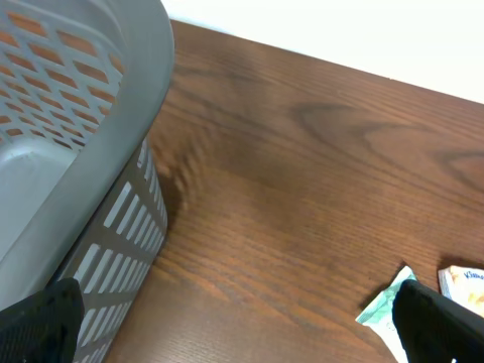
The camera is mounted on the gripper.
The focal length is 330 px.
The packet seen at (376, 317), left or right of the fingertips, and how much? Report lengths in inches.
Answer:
5.8 inches to the right.
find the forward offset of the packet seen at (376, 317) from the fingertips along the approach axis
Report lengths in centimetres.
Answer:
17.3 centimetres.
